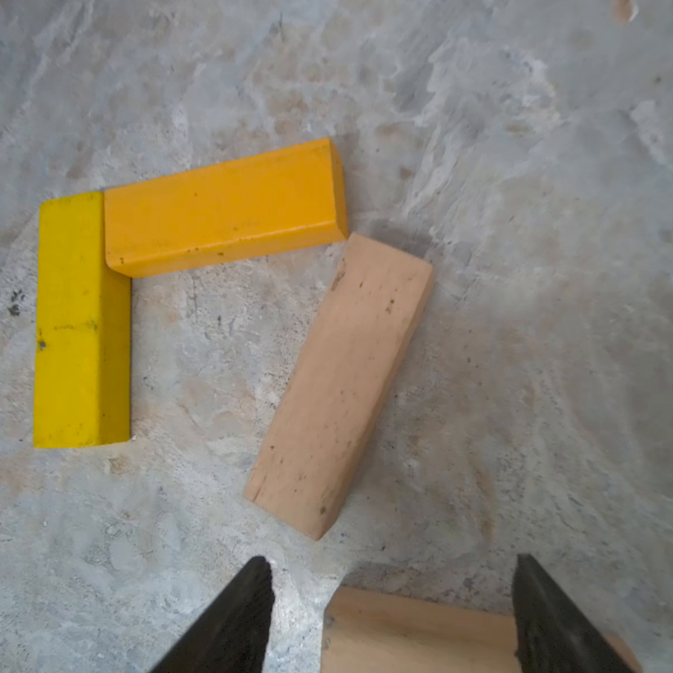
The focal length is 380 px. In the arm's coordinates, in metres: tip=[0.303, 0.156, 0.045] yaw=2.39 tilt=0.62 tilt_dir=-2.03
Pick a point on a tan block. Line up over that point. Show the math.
Tan block: pixel (418, 632)
Spot straight below the gripper: (409, 528)
Offset right in the image ≈ 0.005 m
Offset up in the image ≈ -0.024 m
Image right, in the arm's axes = (cos(yaw), sin(yaw)) = (cos(2.39), sin(2.39)) = (-0.731, 0.683)
Image up, in the arm's axes = (-sin(yaw), cos(yaw)) = (-0.683, -0.731)
Move = offset right × image right + offset up × image up = 0.005 × (-0.731, 0.683) + (-0.024) × (-0.683, -0.731) = (0.013, 0.021) m
Target = tip + move = (0.303, 0.156) + (0.013, 0.021) = (0.316, 0.177) m
Length of the move = √(0.013² + 0.021²) = 0.025 m
Lined up before moving (within 0.02 m)? 0.025 ≥ 0.02, so no
